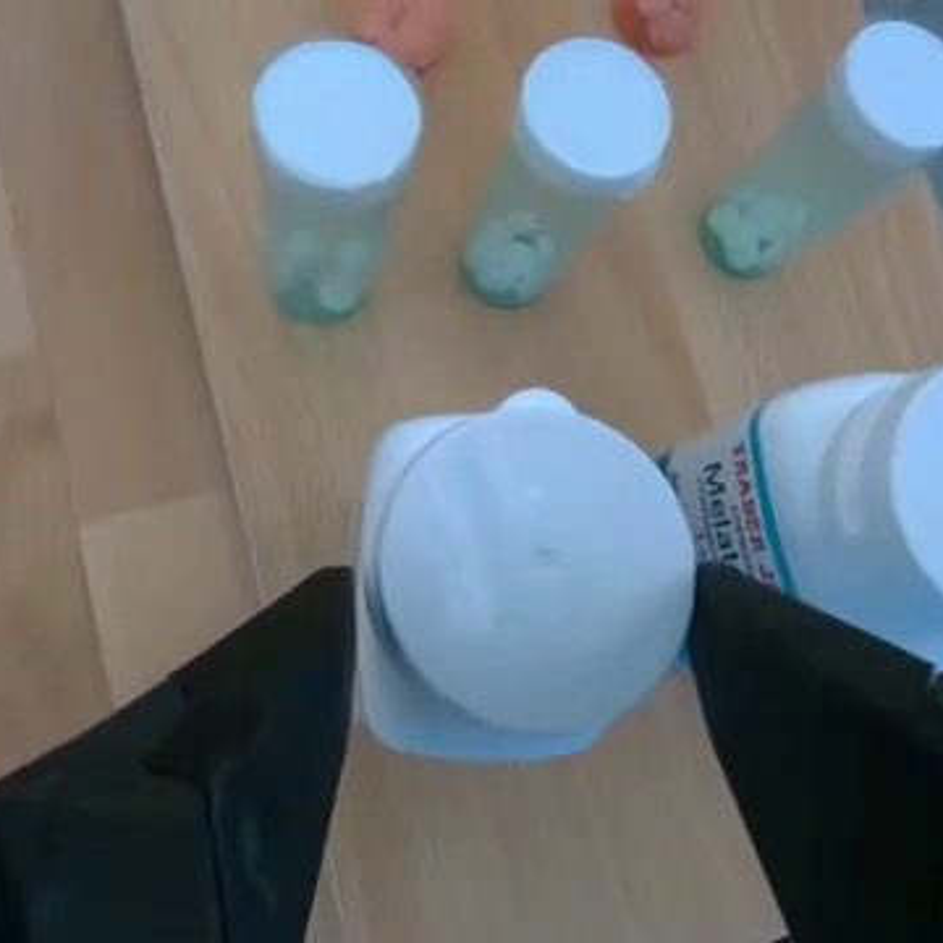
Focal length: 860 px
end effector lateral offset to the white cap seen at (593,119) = Right: 1.4 centimeters
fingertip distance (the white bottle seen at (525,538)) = 1.5 centimeters
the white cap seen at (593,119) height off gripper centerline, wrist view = Up: 6.1 centimeters
